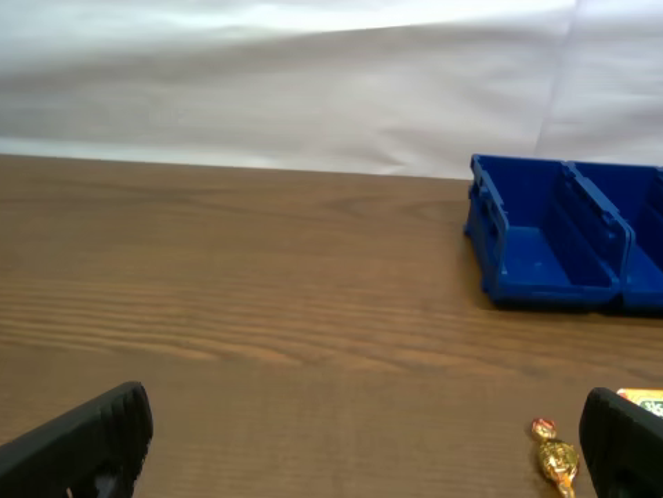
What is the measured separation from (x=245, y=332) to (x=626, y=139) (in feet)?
1.71

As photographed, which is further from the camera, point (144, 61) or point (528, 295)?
point (144, 61)

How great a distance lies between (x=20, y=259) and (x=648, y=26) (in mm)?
697

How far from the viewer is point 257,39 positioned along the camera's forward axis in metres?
0.53

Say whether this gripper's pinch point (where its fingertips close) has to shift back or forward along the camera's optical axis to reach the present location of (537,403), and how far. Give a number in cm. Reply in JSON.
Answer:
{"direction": "forward", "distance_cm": 20.2}

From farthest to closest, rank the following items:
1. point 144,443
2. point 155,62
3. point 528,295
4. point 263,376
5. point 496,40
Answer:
point 155,62 > point 496,40 > point 528,295 > point 263,376 > point 144,443

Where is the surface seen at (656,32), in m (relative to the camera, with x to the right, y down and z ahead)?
(0.364, -0.242, 0.477)

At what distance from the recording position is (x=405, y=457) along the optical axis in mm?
267

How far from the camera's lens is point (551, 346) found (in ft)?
1.12

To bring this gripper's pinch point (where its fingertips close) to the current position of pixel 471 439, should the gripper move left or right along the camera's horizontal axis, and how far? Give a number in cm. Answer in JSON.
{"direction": "right", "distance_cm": 8.3}

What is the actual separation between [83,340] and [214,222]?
0.19 meters

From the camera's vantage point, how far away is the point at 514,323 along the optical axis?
36.6 cm

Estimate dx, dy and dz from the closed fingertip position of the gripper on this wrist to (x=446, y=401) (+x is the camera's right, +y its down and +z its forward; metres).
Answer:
(0.073, 0.068, 0.204)

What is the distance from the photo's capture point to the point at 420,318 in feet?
1.21

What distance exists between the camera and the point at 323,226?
497 millimetres

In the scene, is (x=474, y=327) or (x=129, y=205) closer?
(x=474, y=327)

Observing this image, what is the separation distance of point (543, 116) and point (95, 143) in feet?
1.92

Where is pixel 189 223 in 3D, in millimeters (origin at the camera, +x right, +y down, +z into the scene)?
(-154, -28, 498)

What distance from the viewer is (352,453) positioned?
269mm

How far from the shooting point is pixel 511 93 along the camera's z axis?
0.53 metres

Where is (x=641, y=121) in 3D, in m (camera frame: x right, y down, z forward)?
(0.384, -0.158, 0.529)

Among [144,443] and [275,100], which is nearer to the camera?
[144,443]

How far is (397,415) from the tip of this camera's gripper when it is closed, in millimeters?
212

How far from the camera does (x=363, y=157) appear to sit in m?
0.59

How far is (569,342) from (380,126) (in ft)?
1.13

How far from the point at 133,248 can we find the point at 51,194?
0.581ft

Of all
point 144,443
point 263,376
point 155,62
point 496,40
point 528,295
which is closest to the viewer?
point 144,443
